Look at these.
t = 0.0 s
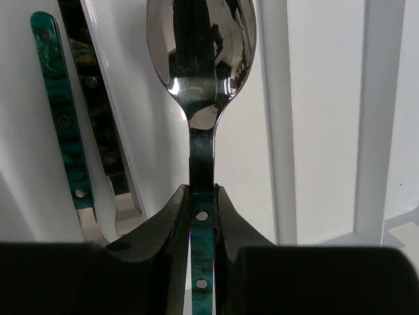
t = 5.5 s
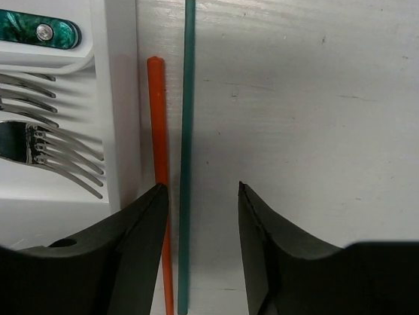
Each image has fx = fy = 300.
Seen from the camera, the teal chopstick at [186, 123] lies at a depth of 150mm.
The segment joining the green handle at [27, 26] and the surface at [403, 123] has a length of 180mm.
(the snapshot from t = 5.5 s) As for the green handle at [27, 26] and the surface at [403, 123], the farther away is the surface at [403, 123].
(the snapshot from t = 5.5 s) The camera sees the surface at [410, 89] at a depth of 142mm.
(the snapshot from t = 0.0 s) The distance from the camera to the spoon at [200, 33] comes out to 111mm.
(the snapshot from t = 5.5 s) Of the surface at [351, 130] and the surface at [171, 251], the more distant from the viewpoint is the surface at [171, 251].
